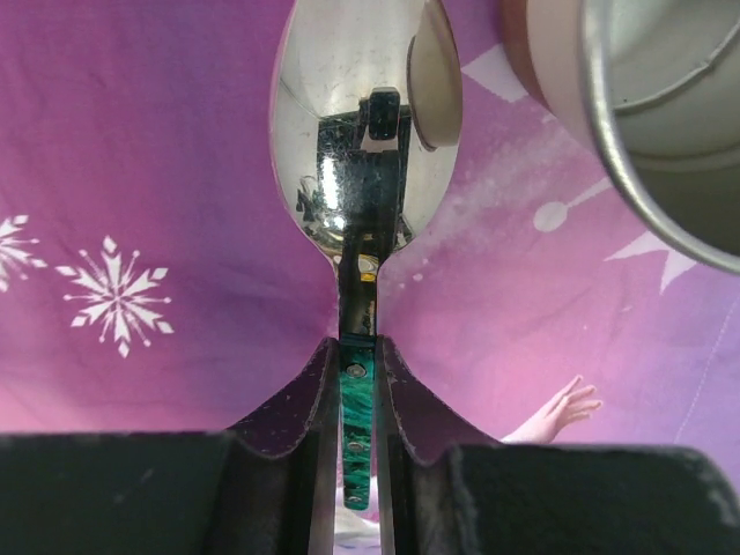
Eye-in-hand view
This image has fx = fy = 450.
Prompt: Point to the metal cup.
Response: (659, 104)

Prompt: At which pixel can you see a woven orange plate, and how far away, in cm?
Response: This image doesn't seem to have a woven orange plate in it.

